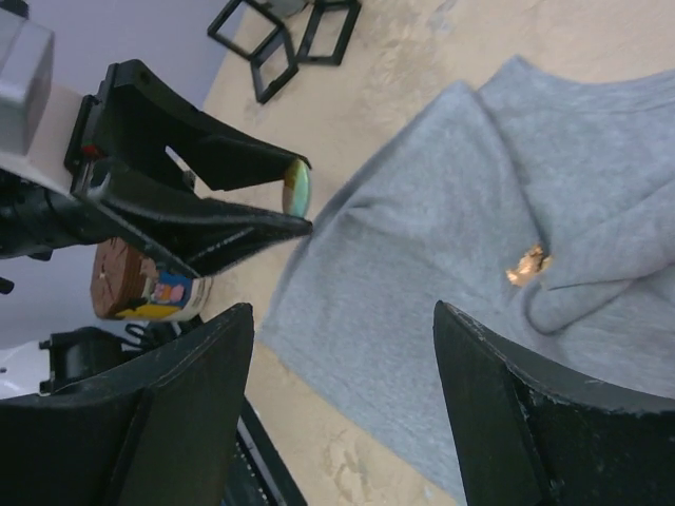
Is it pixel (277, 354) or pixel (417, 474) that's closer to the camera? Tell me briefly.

Looks like pixel (417, 474).

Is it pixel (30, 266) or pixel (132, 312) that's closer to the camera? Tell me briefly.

Looks like pixel (132, 312).

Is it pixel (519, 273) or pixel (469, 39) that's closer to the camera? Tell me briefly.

Looks like pixel (519, 273).

